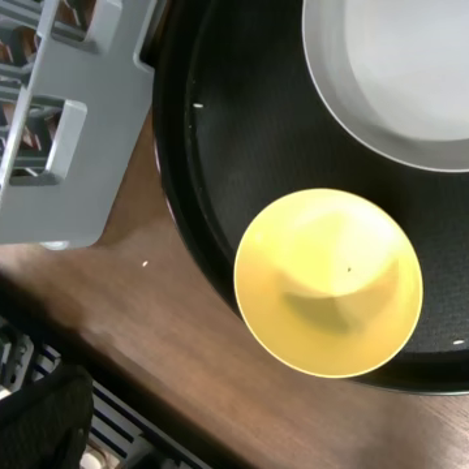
Find the depth of the yellow bowl.
A) 48.3cm B) 30.7cm

B)

I'm about to grab the yellow bowl. How wide is it?
A) 24.4cm B) 12.0cm C) 17.1cm

B)

